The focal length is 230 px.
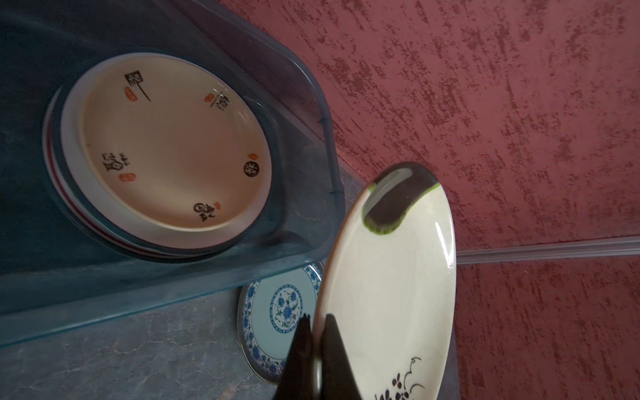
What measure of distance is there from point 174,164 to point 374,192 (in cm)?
19.7

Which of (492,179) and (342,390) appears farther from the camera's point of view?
(492,179)

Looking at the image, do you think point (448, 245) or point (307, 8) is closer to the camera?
point (448, 245)

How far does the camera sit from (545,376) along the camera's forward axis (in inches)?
24.73

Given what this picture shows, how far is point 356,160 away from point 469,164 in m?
0.218

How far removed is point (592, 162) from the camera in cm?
40.8

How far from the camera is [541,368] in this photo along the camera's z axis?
2.095 feet

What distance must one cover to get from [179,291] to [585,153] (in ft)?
1.965

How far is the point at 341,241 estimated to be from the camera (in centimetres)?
9.2

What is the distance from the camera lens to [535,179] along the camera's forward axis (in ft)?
1.530

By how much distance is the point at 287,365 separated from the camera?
0.070 metres

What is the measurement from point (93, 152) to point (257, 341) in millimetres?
231

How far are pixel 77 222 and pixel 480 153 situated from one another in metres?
0.548

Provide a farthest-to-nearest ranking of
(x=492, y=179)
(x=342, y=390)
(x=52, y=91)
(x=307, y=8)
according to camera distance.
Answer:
(x=492, y=179), (x=307, y=8), (x=52, y=91), (x=342, y=390)

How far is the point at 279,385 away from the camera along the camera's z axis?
0.064 meters

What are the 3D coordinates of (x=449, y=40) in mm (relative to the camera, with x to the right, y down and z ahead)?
(158, -182, 285)

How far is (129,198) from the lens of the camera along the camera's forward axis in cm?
17.5

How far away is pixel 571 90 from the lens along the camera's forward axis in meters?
0.312

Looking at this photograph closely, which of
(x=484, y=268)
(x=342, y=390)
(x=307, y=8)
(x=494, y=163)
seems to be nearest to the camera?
(x=342, y=390)

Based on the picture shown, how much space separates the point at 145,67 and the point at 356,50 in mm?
245

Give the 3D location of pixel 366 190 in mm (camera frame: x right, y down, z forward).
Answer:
(20, -4, 102)

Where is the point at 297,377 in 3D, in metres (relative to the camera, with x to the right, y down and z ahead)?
(-0.006, 0.046, 0.066)

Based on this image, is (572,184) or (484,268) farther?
(484,268)
